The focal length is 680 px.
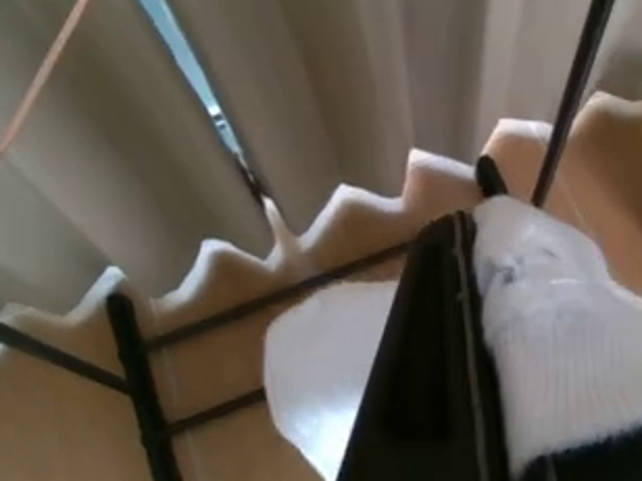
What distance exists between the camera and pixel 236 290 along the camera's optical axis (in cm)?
132.6

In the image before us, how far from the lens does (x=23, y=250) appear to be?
43.93 inches

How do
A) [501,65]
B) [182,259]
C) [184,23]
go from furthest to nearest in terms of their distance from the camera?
[182,259], [501,65], [184,23]

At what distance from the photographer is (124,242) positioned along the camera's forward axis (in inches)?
44.08

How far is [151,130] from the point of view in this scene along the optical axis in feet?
3.127

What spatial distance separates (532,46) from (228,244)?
675mm

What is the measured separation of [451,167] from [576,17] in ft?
1.314

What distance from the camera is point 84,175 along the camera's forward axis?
0.964 meters

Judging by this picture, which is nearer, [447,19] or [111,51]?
[111,51]

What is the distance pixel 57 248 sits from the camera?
1.154 m

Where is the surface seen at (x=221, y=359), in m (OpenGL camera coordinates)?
(-0.175, -0.217, -1.278)

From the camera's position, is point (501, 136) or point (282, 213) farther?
point (501, 136)

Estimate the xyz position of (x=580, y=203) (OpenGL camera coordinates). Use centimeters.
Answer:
(51.2, 7.6, -128.9)

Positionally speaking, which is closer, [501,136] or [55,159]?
[55,159]

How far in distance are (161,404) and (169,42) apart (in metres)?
0.702

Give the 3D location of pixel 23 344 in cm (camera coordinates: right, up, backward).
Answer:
(-36.2, -13.0, -90.4)

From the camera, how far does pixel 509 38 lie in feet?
3.578

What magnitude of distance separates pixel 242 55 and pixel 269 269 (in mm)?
558

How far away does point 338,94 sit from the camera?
1.019 meters

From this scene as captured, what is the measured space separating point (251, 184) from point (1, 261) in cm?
38.7

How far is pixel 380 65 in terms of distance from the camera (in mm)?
964

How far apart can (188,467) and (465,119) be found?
0.776 m

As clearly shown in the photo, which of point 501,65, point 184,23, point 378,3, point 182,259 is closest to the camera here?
point 184,23
